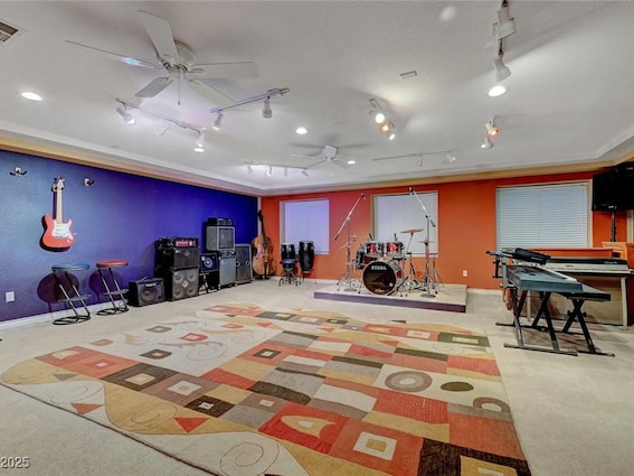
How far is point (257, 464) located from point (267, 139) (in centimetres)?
360

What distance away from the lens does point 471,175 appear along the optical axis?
5.64m

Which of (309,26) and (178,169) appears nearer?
(309,26)

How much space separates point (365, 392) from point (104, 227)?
5.12m

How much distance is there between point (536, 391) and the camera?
2.11 metres

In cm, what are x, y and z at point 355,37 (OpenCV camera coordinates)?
(26, -137, 198)

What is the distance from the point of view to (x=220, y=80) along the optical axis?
2.51m

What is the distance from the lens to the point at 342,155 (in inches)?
189

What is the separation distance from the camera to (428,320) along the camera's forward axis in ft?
12.9

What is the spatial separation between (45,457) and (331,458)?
1.52 metres

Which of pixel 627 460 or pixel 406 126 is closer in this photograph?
pixel 627 460

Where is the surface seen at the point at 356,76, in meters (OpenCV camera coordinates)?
(0.34, -1.36, 2.45)

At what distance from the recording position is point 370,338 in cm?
328

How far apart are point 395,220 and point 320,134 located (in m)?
3.53

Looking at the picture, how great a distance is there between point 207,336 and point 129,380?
1.07 metres

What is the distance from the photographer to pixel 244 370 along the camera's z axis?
100 inches

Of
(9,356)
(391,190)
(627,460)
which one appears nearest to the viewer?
(627,460)

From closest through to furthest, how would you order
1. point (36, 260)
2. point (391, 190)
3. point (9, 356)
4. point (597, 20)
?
point (597, 20) < point (9, 356) < point (36, 260) < point (391, 190)

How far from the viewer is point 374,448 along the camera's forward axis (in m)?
1.57

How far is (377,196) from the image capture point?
22.8 feet

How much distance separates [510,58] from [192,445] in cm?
336

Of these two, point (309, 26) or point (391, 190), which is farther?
point (391, 190)

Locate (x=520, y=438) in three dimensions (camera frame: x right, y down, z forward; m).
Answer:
(1.16, 1.14, 1.62)
